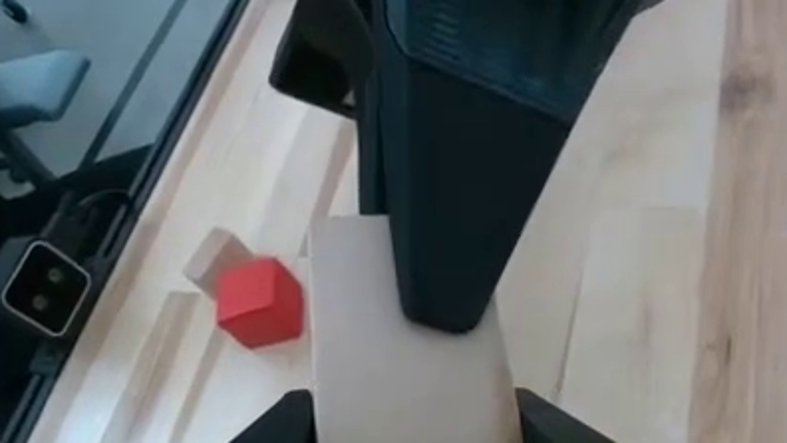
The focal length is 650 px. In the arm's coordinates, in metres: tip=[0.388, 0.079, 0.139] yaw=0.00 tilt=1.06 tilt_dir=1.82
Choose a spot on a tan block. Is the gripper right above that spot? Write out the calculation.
Tan block: pixel (414, 396)
Where the gripper would land: (403, 420)
Error right in the picture: about 0.006 m
Error up in the picture: about -0.005 m (measured in the arm's xy plane; from this camera angle, the point appears above the landing spot)
Picture right, in the arm's axes = (cos(yaw), sin(yaw)) = (cos(0.00), sin(0.00)) = (1.000, 0.000)
Picture up, in the arm's axes = (-sin(yaw), cos(yaw)) = (0.000, 1.000)
Move = error right * picture right + error up * picture up = 0.006 * (1.000, 0.000) + (-0.005) * (0.000, 1.000) = (0.006, -0.005) m
Target = tip + move = (0.388, 0.079) + (0.006, -0.005) = (0.394, 0.074) m
Distance to move = sqrt(0.006^2 + (-0.005)^2) = 0.008 m
Lined up (within 0.02 m)? 0.008 < 0.02, so yes
